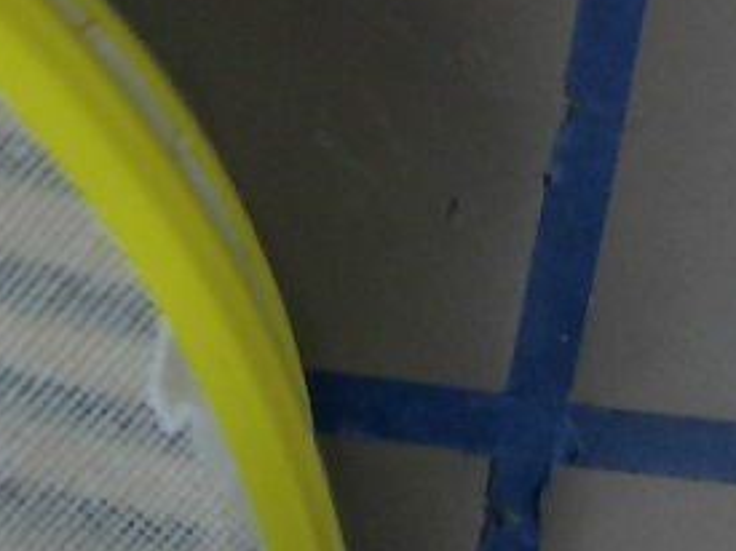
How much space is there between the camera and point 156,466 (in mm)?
163

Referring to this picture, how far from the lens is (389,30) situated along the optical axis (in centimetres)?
17.7

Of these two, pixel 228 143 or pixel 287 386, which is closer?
pixel 287 386

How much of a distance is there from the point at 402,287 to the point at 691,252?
43 millimetres

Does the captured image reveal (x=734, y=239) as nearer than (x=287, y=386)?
No

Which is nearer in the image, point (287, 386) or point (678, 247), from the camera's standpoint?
point (287, 386)

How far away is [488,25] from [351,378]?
5.6 cm

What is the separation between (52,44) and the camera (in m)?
0.121

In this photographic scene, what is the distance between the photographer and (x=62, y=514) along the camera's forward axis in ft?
0.544

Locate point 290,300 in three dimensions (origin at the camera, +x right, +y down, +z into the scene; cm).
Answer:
(-1.2, 0.4, 18.4)

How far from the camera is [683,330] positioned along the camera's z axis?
195 mm

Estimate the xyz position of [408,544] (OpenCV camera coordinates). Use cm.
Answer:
(0.6, 4.2, 19.7)

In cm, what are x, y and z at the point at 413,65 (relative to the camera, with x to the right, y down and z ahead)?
(0.6, -3.0, 17.9)

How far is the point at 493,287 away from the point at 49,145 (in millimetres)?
85

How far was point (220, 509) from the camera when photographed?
163 millimetres

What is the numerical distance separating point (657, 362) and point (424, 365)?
0.117ft

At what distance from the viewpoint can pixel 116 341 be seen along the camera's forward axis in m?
0.159

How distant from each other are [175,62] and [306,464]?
67mm

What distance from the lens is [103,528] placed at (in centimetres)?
16.6

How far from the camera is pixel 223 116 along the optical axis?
176 mm
